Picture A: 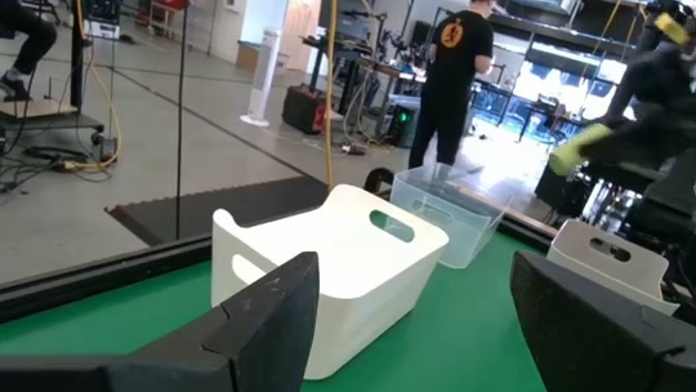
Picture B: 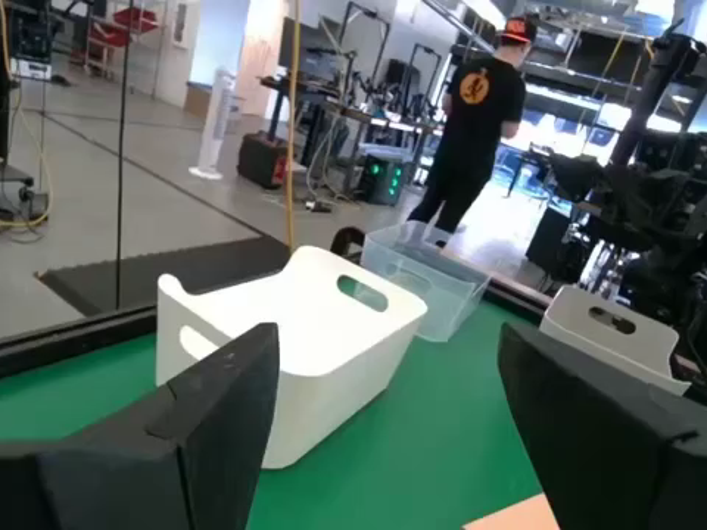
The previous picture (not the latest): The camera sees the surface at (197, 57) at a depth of 577 cm.
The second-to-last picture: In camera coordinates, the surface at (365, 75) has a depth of 389 cm.
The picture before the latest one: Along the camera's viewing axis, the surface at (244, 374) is 6 cm out.
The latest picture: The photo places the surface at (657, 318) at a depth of 63 cm.
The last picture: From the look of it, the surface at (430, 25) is 460 cm from the camera.
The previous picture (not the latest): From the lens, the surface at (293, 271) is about 9 cm away.
